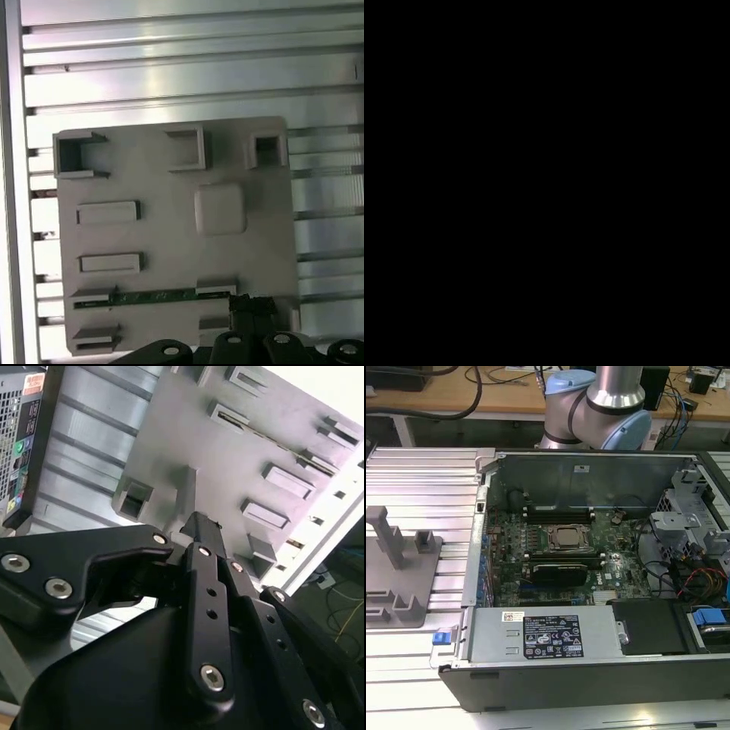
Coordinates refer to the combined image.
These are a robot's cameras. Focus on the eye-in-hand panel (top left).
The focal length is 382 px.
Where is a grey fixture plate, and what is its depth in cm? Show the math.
Location: (238, 162)
Edges: (60, 247), (293, 230)
Span in the image = √((293 − 60)² + (247 − 230)²) = 234 px
True span ≈ 21.7 cm
Depth = focal length × true span ÷ span in the image = 382 × 21.7 ÷ 234 = 35.4 cm
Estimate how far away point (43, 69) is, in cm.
36.7
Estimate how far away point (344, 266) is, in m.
0.362
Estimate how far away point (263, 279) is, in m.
0.354
